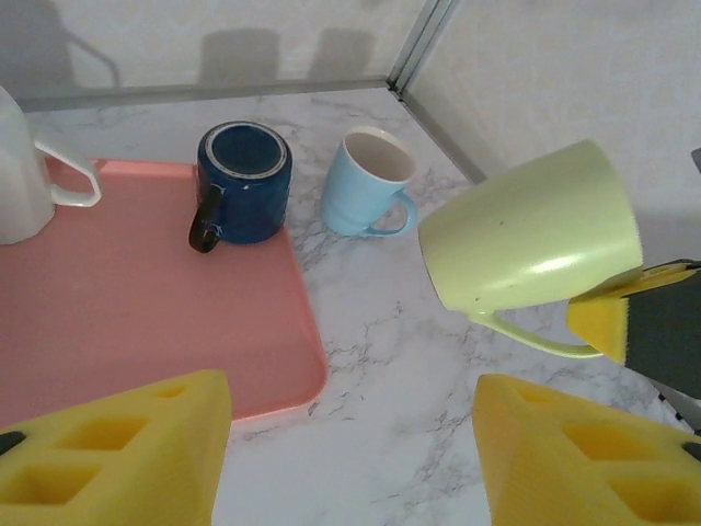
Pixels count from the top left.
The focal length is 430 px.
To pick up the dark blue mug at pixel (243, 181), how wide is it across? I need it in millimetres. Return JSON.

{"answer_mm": 81}

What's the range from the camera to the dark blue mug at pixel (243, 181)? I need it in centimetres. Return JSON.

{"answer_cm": 36.2}

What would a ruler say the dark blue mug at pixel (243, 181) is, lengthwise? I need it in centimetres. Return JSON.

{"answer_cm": 11.6}

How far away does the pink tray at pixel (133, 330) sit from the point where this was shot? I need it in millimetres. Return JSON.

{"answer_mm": 343}

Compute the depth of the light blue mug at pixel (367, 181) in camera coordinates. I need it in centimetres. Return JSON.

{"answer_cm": 41.6}

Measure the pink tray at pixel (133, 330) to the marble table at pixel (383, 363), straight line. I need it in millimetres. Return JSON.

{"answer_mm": 226}

